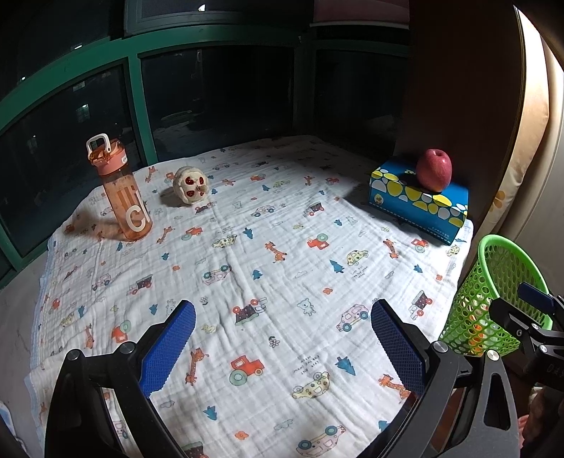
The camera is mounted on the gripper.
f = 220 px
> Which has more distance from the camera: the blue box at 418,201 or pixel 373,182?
Pixel 373,182
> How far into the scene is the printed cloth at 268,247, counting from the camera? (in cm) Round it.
38 cm
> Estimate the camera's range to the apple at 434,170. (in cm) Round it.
33 cm
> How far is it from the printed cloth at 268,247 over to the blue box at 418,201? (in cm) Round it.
30 cm
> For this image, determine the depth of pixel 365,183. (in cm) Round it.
55 cm
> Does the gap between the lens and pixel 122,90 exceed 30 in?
Nope
